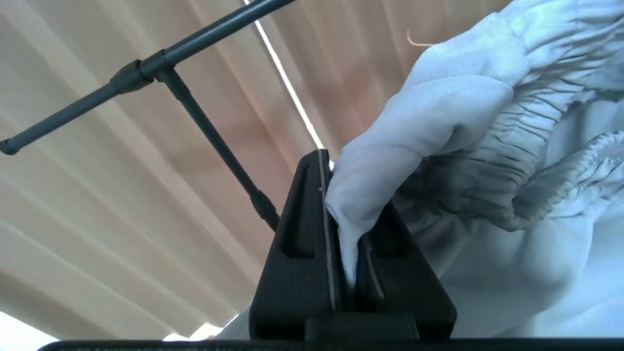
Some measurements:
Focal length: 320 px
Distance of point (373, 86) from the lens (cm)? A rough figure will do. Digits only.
76
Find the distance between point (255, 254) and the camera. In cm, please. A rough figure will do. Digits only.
112
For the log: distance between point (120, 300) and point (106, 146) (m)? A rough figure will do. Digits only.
0.73
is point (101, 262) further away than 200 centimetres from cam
no
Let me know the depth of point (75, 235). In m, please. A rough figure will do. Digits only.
1.03
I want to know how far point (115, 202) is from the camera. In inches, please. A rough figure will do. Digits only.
37
